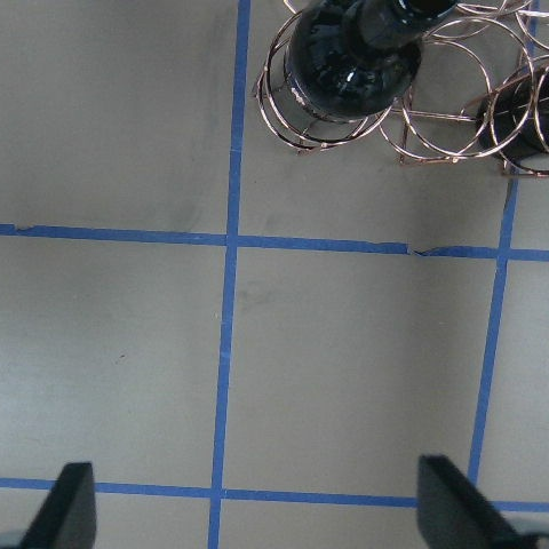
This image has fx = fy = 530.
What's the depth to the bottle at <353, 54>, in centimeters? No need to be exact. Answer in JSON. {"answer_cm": 26}
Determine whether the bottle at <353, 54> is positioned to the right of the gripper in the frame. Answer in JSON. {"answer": true}
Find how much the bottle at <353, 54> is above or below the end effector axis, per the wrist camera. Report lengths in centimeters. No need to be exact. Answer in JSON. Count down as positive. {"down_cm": -16}
